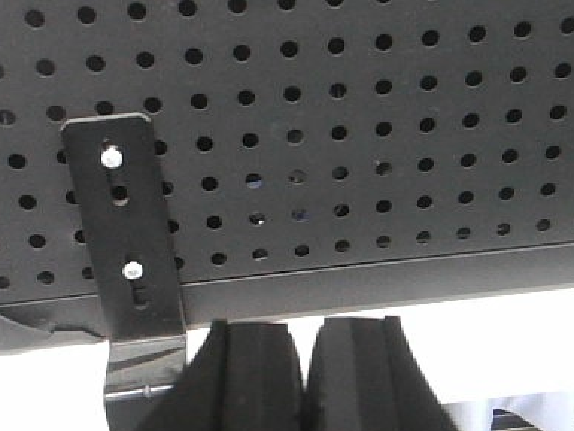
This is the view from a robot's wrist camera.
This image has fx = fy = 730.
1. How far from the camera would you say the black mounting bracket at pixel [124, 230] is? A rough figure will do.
About 26 cm from the camera.
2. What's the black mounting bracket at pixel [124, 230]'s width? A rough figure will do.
I'd say 3 cm.
